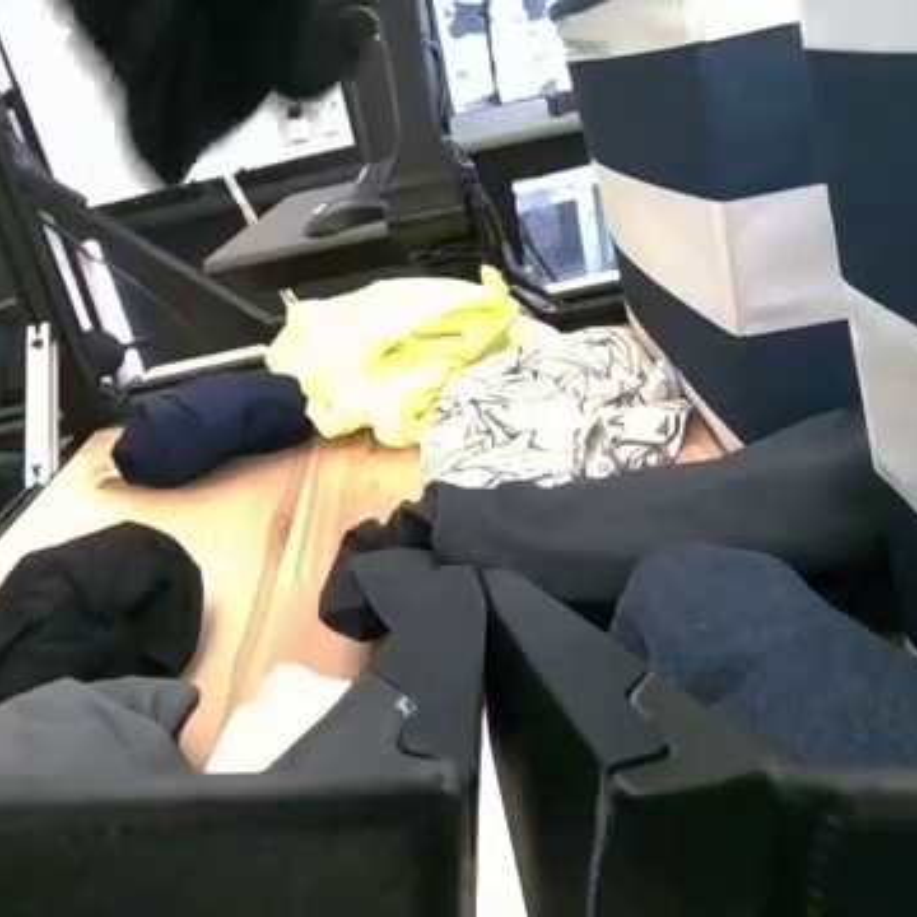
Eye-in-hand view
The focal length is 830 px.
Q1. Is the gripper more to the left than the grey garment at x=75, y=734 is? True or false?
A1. false

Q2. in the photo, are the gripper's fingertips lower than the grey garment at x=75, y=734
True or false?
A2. false

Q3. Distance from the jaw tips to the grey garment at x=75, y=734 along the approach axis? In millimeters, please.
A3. 140

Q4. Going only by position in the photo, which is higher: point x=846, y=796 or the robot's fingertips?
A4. the robot's fingertips

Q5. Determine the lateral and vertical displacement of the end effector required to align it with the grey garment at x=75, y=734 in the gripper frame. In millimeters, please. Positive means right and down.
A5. (-130, 135)

